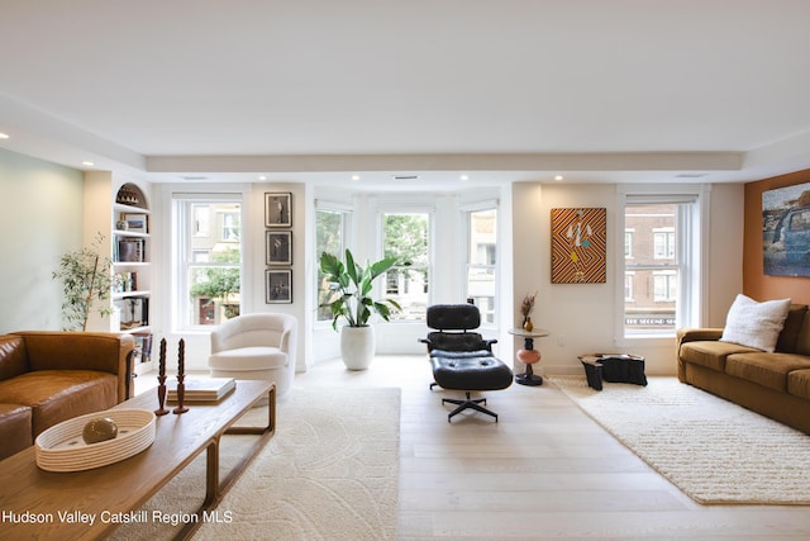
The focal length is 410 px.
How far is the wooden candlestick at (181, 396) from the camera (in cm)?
235.9
